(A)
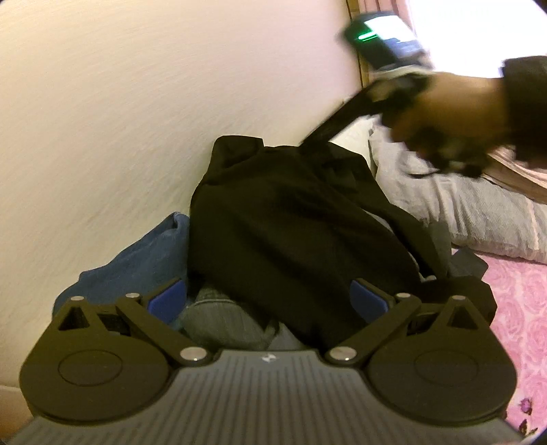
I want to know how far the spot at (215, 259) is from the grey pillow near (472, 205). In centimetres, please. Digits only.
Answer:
74.4
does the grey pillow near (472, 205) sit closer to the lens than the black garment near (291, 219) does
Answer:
No
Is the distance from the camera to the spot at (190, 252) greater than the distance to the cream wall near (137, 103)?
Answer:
No
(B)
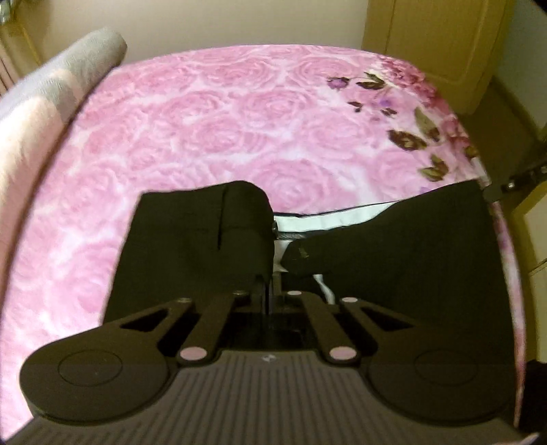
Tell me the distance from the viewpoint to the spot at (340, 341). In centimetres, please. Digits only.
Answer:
6.8
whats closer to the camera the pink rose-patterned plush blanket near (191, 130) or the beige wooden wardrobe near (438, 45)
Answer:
pink rose-patterned plush blanket
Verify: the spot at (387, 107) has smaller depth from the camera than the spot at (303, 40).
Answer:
Yes
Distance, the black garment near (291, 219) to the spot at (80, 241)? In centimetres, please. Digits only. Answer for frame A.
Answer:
30.8
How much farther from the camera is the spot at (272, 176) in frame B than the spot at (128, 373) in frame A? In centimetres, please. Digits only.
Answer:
24.2
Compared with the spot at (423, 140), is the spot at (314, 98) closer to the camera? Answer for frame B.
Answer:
No
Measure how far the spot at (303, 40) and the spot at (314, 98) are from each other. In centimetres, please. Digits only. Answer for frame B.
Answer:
86.0
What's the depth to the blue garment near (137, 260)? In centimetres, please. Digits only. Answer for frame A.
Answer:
23.8
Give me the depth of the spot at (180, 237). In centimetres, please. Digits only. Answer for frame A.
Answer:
26.1
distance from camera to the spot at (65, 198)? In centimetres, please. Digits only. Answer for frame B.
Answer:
31.9
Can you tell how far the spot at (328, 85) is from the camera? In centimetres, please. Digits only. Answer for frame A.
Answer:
103.7
